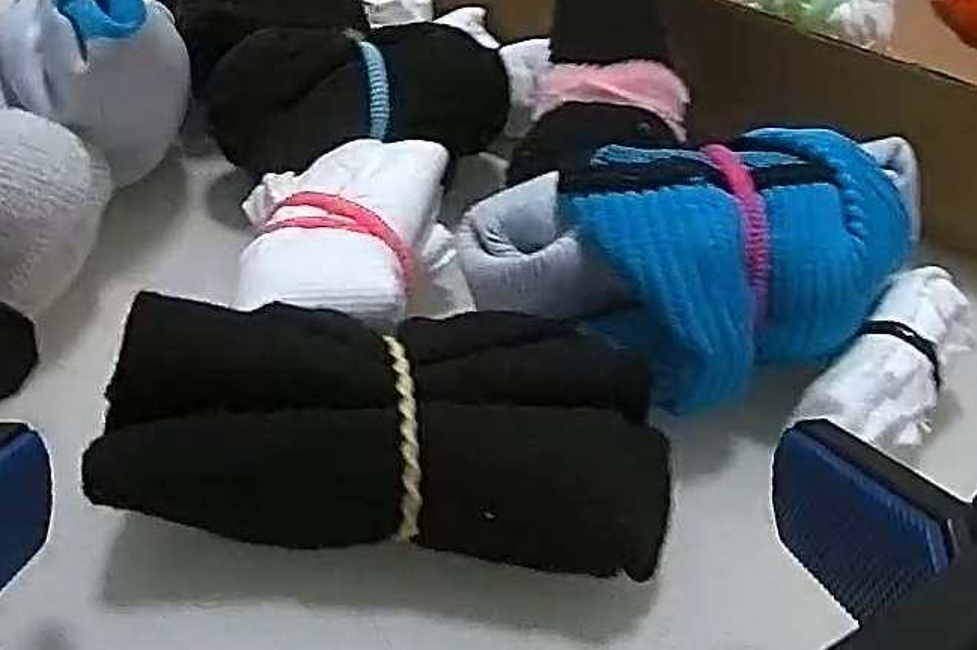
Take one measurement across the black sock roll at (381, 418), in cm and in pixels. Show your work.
Actual size ~ 3.3 cm
Edges: (370, 544), (390, 327)
Size in pixels = sqrt((390 - 370)**2 + (544 - 327)**2) = 218 px
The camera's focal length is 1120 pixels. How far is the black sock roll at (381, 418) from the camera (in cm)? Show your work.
Distance = focal length * actual size / size in pixels = 1120 * 3.3 / 218 = 17.0 cm
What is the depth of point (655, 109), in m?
0.229
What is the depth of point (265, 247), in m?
0.197
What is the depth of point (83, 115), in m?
0.218
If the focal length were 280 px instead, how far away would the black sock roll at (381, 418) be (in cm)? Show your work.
Distance = focal length * actual size / size in pixels = 280 * 3.3 / 218 = 4.2 cm
